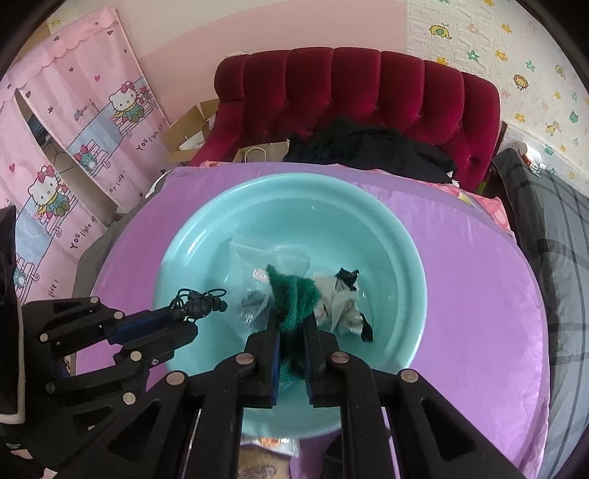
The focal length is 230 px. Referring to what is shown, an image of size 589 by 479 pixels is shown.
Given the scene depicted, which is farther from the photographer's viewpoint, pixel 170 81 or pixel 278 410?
pixel 170 81

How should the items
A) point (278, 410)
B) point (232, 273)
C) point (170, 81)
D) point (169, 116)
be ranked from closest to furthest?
point (278, 410) < point (232, 273) < point (170, 81) < point (169, 116)

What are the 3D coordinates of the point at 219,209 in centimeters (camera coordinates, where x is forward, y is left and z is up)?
(26.0, 8.6, 5.6)

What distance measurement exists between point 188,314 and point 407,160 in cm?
74.3

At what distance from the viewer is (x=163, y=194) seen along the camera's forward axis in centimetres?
41.5

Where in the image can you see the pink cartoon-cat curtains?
(90,151)

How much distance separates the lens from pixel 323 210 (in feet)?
0.864

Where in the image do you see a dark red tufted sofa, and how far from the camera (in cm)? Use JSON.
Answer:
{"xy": [367, 92], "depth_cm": 64.8}

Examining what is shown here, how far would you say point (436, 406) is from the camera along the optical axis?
4.9 cm

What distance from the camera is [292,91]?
0.731 meters

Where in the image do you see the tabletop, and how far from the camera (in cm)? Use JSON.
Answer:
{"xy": [478, 295], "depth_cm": 22.7}

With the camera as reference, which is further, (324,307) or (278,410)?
(324,307)

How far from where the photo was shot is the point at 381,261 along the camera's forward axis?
0.733 ft

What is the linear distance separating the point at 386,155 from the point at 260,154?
49.8 cm

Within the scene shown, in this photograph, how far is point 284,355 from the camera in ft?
0.338

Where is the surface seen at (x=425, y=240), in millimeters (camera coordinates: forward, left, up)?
(285, -194, 23)

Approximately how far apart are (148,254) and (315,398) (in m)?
0.392

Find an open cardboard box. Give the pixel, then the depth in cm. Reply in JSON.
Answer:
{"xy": [191, 129], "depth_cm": 103.5}

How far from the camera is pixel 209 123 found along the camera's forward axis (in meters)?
0.867

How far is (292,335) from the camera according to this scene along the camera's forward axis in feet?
0.329

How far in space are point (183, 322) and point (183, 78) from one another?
1.382 meters
